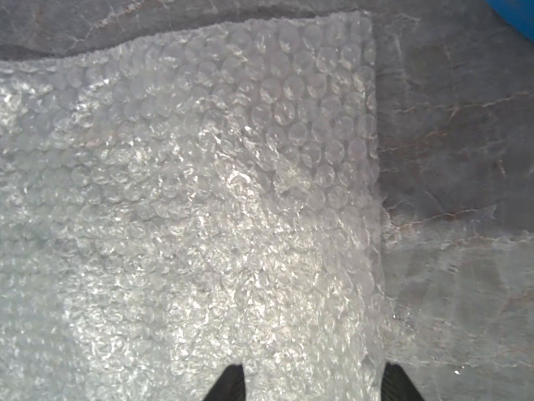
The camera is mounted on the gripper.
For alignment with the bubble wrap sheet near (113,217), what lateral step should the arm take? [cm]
left 10.8 centimetres
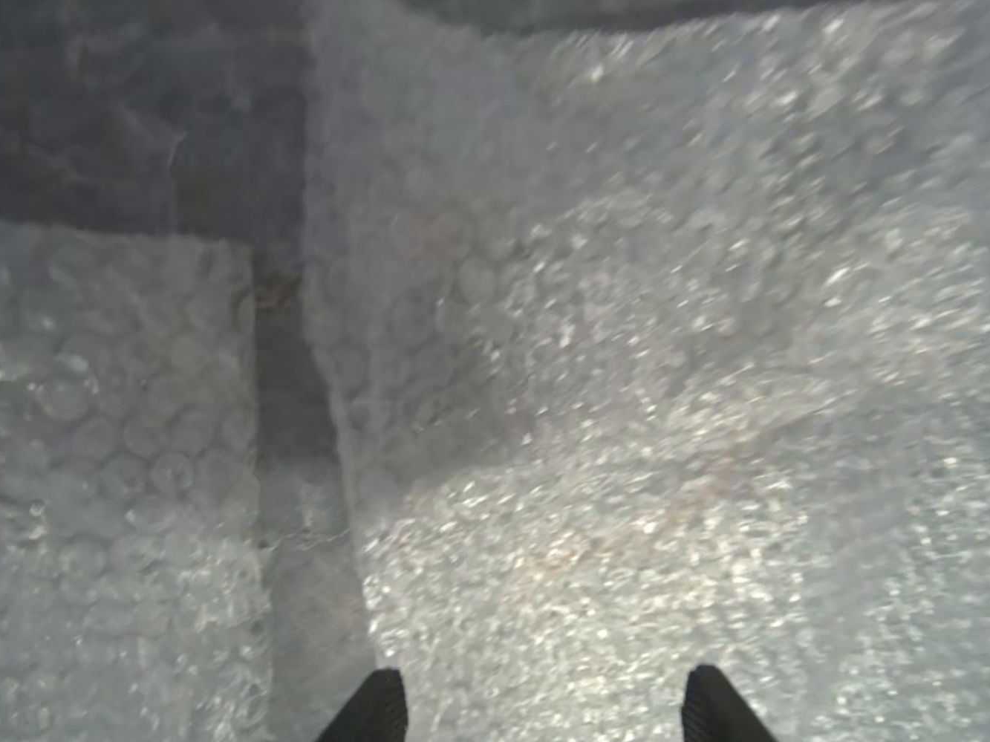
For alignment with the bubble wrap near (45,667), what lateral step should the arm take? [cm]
left 13.4 centimetres
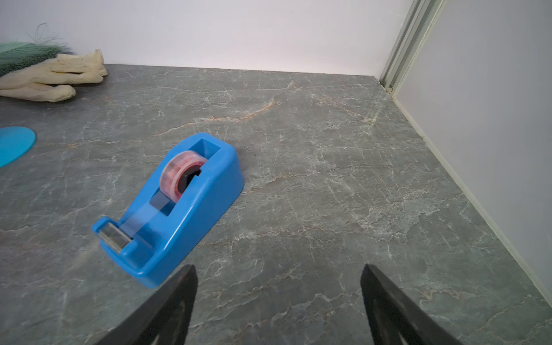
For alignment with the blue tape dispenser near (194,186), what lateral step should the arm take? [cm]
left 6.8 centimetres
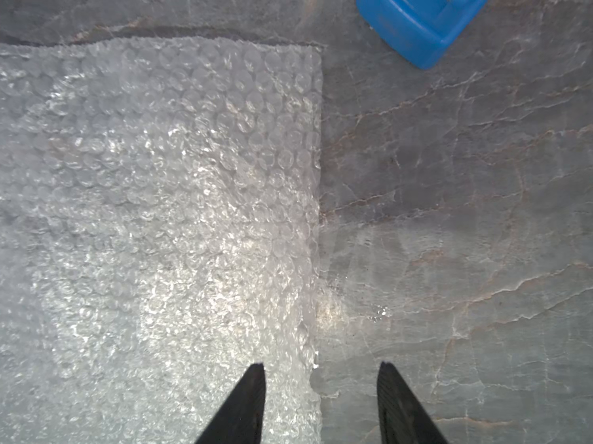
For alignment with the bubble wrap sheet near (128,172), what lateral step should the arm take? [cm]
left 11.7 centimetres
